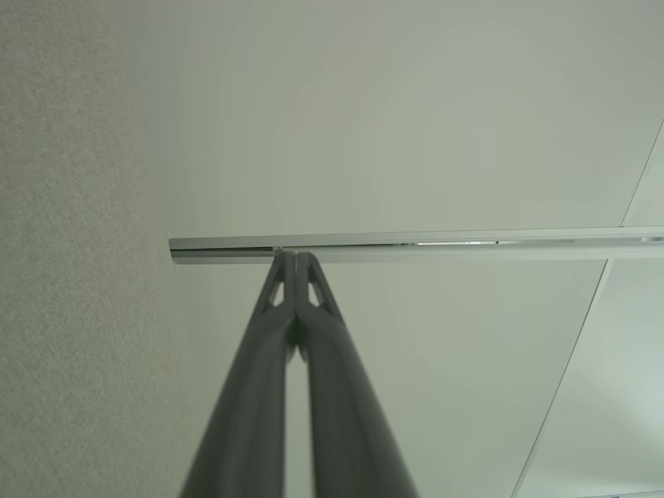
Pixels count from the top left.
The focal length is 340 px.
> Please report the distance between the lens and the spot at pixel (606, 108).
About 620 millimetres.
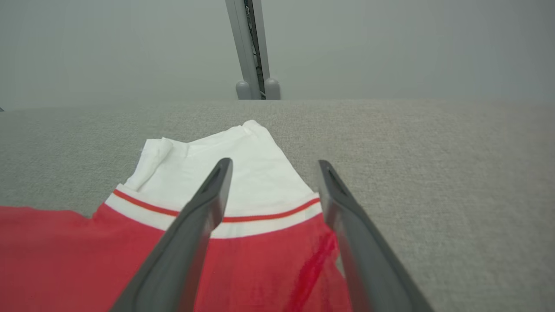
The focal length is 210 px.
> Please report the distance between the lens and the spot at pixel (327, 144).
About 197 millimetres.
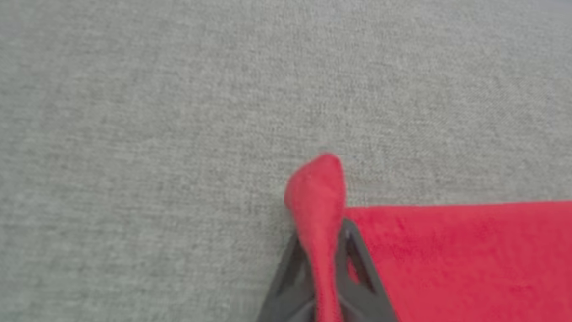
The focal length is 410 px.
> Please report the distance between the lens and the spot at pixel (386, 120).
About 139 millimetres.
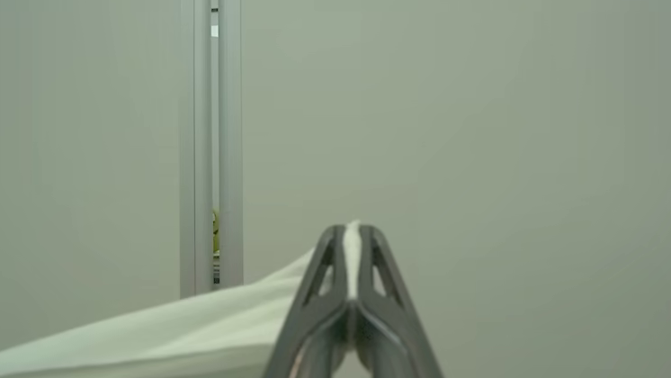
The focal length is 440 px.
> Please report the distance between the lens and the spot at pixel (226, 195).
About 535 millimetres.
